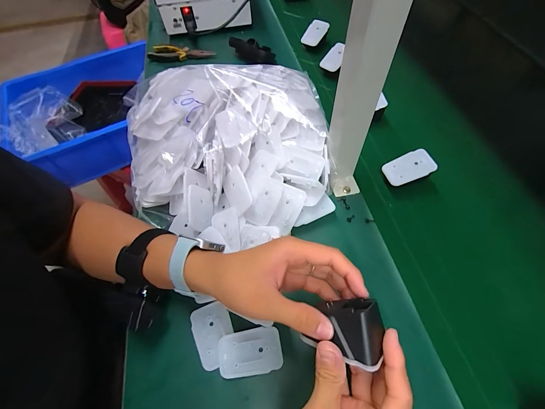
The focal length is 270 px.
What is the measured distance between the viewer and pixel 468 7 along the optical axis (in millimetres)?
1164

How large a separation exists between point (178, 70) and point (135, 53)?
0.591 m

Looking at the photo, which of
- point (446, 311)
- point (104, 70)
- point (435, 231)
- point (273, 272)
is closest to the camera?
point (273, 272)

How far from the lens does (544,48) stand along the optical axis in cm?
123.9

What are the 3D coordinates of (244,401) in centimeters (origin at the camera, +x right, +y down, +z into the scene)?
(-3.0, 21.2, 29.3)

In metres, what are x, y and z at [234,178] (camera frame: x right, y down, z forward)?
(-0.055, -0.038, 0.396)

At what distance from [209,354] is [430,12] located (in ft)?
5.447

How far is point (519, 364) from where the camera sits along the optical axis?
0.301 m

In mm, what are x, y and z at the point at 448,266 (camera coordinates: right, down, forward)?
(231, 82, 359)

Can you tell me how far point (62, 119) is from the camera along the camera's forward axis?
2.495ft

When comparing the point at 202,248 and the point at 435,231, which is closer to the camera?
the point at 202,248

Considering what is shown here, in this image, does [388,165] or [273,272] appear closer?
[273,272]

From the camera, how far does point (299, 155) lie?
0.402 m

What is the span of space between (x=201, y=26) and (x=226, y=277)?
67.5cm

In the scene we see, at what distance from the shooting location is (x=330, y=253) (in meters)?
0.245

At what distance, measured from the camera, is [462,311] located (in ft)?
1.079

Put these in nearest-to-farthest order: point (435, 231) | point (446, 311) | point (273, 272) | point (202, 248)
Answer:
point (273, 272)
point (202, 248)
point (446, 311)
point (435, 231)

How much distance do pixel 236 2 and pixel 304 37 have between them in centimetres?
18.0

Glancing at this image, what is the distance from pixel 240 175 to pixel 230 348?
0.714 feet

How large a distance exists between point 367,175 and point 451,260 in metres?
0.165

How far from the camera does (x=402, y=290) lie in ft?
1.099

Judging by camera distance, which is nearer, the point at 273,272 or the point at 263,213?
the point at 273,272

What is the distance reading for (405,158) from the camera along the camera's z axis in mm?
419
